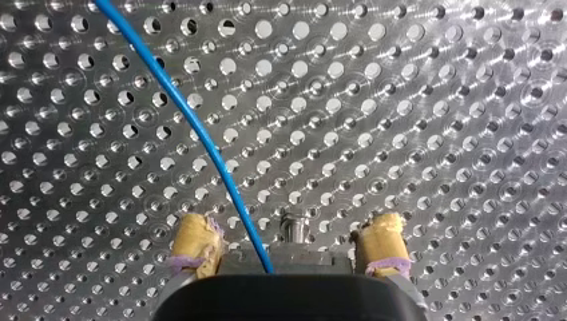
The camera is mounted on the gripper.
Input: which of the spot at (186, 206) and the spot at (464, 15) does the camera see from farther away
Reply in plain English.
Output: Probably the spot at (186, 206).
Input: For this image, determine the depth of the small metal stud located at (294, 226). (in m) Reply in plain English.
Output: The camera is 0.252 metres from the small metal stud located at (294, 226).
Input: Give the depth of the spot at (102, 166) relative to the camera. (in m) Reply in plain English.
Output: It's about 0.252 metres away.
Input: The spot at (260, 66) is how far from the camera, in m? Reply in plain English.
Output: That's 0.223 metres.
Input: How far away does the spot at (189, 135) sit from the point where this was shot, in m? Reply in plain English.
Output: Estimated at 0.241 metres.
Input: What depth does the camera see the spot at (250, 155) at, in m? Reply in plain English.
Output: Looks like 0.244 metres.
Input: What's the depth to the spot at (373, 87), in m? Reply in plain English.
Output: It's 0.225 metres away.
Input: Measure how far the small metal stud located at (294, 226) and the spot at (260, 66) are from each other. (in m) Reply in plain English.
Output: The distance is about 0.099 metres.
